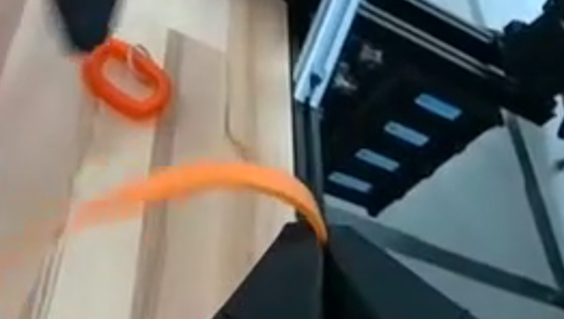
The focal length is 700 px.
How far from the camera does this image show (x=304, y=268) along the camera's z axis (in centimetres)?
8.9

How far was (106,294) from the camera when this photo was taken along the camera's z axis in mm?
320

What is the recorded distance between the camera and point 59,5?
142mm

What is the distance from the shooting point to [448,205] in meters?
1.987

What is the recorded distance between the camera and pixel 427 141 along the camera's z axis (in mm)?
655

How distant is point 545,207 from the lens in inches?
89.56

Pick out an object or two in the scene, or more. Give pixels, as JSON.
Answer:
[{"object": "thin orange band", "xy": [123, 276]}]

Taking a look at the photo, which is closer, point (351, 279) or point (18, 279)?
point (351, 279)

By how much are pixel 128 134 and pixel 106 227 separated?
0.205ft

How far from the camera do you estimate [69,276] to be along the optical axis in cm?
31.5

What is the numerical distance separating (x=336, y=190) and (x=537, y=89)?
213 millimetres

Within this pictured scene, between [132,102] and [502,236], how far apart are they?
1825mm

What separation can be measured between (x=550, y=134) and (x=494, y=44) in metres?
2.086

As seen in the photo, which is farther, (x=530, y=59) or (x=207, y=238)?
(x=530, y=59)

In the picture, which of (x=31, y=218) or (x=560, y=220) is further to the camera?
(x=560, y=220)

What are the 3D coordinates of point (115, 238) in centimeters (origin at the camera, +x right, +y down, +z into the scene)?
(-8.2, 3.8, 34.0)

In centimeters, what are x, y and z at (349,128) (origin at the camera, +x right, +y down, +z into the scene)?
(6.2, -2.9, 64.8)

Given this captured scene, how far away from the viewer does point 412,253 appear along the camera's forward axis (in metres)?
1.780
